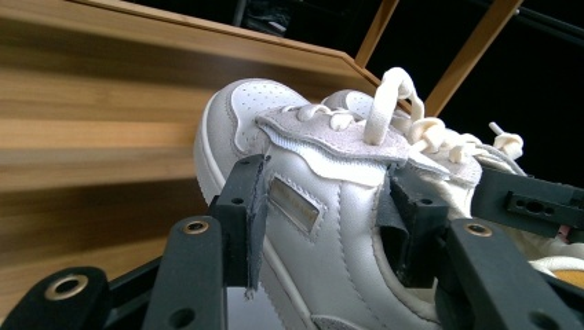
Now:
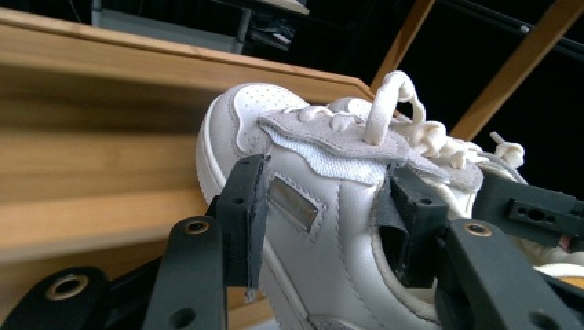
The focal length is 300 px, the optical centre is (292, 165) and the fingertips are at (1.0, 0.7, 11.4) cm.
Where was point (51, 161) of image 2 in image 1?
[47, 94]
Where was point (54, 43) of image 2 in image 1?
[47, 3]
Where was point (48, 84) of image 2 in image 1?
[43, 36]
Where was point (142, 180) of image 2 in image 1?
[131, 114]
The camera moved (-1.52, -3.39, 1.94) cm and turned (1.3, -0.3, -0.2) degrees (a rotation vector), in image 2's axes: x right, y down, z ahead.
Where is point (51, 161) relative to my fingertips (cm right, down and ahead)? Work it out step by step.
Match in image 1: (47, 94)
Lens distortion: small
Without the rotation = (47, 94) rotated by (-1.3, 0.3, 0.2) degrees = (51, 101)
Shift in y = 101 - 161 = -60 px
Pixels from centre = 101 - 165 = -64 px
Depth = (focal length · move down - pixels from centre · move ahead) / shift = (300 · (-3.39) - (-64) · 1.94) / (-60) = (-1017 - (-124.16)) / (-60) = -892.84 / (-60) = 14.9 cm
Right of the camera = (x - centre x) · depth / focal length = (51 - 292) · 14.9 / 300 = -12.0 cm
Down from the camera = (y - centre y) · depth / focal length = (161 - 165) · 14.9 / 300 = -0.2 cm
Offset = (right, down, depth) - fingertips = (-12.0, -0.2, 14.9) - (1.0, 0.7, 11.4) = (-13.0, -0.9, 3.5) cm
Between the fingers? no
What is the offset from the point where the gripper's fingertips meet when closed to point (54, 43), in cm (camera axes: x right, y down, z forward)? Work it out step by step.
Match in image 1: (47, 3)
Lens distortion: small
Without the rotation = (47, 3) rotated by (-1.3, 0.3, 0.2) degrees = (53, 12)
Shift in y = 12 - 43 = -31 px
Pixels from centre = 12 - 165 = -153 px
Depth = (focal length · move down - pixels from centre · move ahead) / shift = (300 · (-3.39) - (-153) · 1.94) / (-31) = (-1017 - (-296.82)) / (-31) = -720.18 / (-31) = 23.2 cm
Right of the camera ≈ -18.6 cm
Down from the camera ≈ -9.6 cm
Offset = (right, down, depth) - fingertips = (-18.6, -9.6, 23.2) - (1.0, 0.7, 11.4) = (-19.6, -10.3, 11.8) cm
Between the fingers? no
